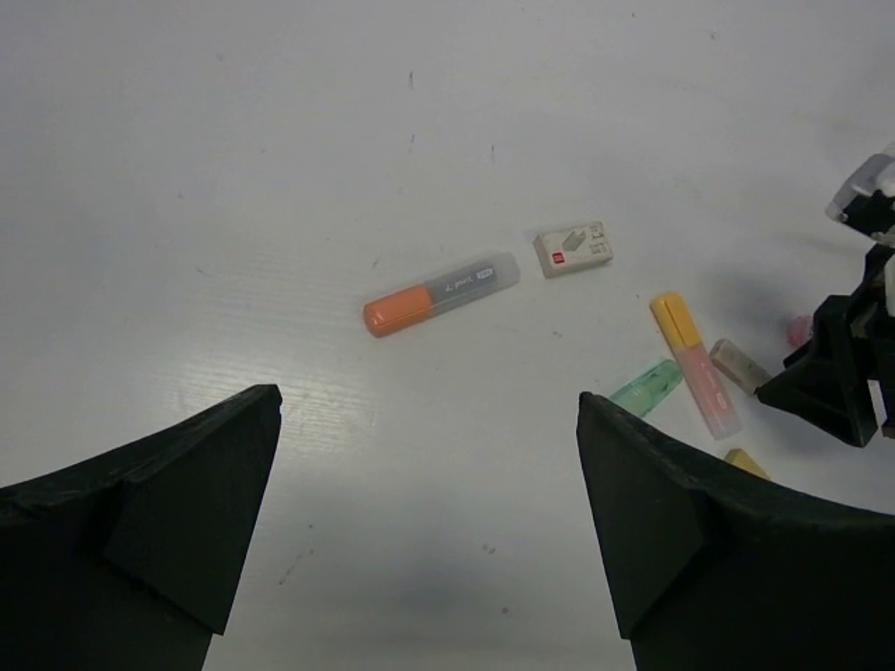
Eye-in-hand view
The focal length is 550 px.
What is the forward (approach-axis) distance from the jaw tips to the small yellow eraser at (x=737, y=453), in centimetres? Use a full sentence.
The remaining forward travel before the fingers are even with the small yellow eraser at (x=737, y=453) is 11.5 centimetres.
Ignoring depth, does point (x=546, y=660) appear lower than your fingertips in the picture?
Yes.
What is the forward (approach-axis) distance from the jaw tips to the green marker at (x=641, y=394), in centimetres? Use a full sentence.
The remaining forward travel before the fingers are even with the green marker at (x=641, y=394) is 14.3 centimetres.
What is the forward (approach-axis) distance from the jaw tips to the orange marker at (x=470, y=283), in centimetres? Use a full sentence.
The remaining forward travel before the fingers are even with the orange marker at (x=470, y=283) is 19.9 centimetres.
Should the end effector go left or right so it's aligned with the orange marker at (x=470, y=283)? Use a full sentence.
The lateral correction needed for the orange marker at (x=470, y=283) is to the right.
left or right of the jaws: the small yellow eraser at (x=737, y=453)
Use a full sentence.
With respect to the fingers, the small yellow eraser at (x=737, y=453) is located on the right.
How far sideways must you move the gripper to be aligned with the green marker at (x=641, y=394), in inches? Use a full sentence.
The horizontal offset in the image from the tool tip to the green marker at (x=641, y=394) is 5.8 inches to the right.
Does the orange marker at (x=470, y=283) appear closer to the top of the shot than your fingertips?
Yes.
